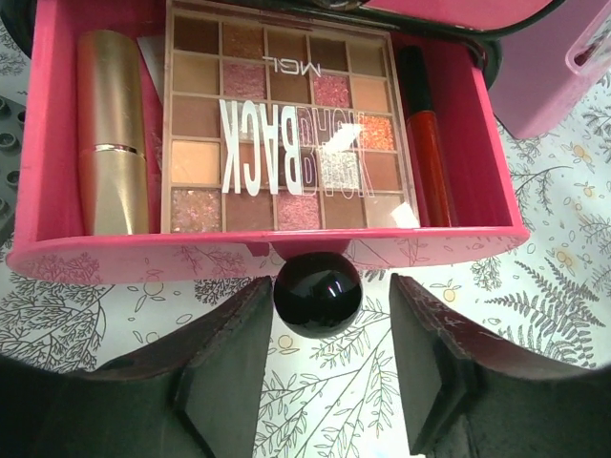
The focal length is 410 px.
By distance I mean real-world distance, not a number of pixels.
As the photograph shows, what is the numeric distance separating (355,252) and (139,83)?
103mm

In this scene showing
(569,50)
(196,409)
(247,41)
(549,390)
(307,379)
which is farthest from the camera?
(569,50)

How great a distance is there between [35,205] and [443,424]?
116 mm

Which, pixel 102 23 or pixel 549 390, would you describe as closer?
pixel 549 390

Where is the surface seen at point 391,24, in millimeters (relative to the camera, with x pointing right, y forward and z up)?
(33, 155, 78)

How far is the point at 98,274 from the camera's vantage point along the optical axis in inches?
5.36

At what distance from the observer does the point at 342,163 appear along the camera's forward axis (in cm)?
17.2

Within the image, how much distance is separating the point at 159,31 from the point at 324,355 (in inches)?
6.72

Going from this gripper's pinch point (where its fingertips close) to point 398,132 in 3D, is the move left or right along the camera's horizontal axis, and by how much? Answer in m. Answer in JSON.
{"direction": "right", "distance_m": 0.034}

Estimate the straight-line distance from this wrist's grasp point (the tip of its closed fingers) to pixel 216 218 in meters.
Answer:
0.048

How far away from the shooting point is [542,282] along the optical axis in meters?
0.272

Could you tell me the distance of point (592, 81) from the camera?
0.997 ft

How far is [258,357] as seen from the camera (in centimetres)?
11.3

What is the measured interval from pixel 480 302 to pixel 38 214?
0.772 ft

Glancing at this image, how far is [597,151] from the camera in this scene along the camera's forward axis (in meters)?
0.348

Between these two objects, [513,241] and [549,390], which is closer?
[549,390]

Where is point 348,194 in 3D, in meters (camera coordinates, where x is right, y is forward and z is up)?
(0.018, 0.169, 0.014)

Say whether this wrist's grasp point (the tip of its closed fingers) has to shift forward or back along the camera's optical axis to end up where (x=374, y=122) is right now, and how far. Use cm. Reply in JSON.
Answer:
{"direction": "forward", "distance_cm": 3.5}

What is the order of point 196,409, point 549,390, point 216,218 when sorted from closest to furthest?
point 549,390 < point 196,409 < point 216,218

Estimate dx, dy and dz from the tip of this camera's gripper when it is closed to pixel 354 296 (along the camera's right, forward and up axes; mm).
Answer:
(7, -14, -2)

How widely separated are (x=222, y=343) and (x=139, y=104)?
10.7 centimetres

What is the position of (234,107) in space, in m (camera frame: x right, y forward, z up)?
(-0.027, 0.163, 0.047)

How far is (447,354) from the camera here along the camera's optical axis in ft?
0.245

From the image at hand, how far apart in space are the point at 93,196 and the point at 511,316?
243 millimetres

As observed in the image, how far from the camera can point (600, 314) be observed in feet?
0.894

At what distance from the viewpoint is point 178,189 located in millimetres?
153

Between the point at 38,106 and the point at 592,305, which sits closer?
the point at 38,106
